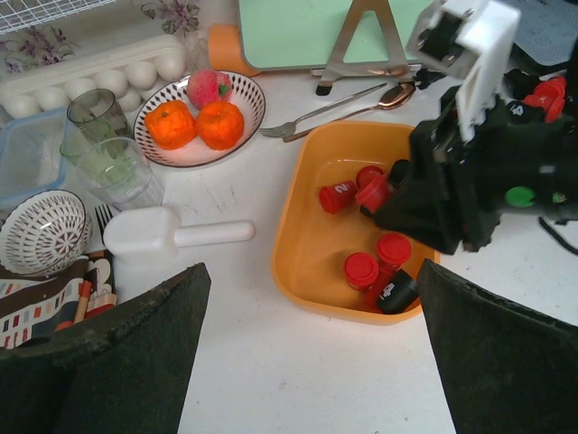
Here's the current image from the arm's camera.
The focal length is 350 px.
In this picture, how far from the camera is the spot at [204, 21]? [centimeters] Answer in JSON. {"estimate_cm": 58}
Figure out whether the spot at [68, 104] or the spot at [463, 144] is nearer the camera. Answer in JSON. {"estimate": "spot at [463, 144]"}
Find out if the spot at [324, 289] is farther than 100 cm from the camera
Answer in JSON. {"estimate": false}
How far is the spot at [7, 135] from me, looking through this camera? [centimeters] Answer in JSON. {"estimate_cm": 53}
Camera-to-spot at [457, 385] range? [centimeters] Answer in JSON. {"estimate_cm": 11}
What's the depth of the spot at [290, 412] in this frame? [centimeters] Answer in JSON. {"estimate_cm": 34}
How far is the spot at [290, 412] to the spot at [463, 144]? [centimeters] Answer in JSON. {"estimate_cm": 29}
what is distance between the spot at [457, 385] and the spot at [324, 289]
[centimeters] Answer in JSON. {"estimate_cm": 29}
